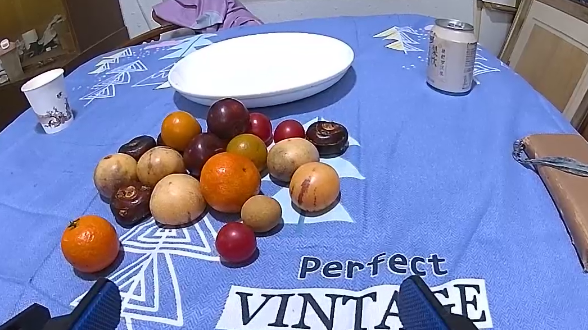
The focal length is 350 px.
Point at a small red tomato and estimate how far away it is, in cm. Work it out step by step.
Position in the image: (235, 241)
Edges: (236, 221), (236, 266)
Apparent size = 266 − 221 = 45 px
Actual size ≈ 3.1 cm
Depth = focal length × actual size ÷ apparent size = 350 × 3.1 ÷ 45 = 24.1 cm
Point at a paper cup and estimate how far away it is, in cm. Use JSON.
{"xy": [48, 100], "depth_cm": 43.3}
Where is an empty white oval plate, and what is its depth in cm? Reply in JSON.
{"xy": [261, 67], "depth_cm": 50.8}
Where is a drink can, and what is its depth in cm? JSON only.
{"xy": [451, 56], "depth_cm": 36.3}
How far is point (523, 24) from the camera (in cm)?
108.0
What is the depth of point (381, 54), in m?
0.519
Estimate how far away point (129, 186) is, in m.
0.292
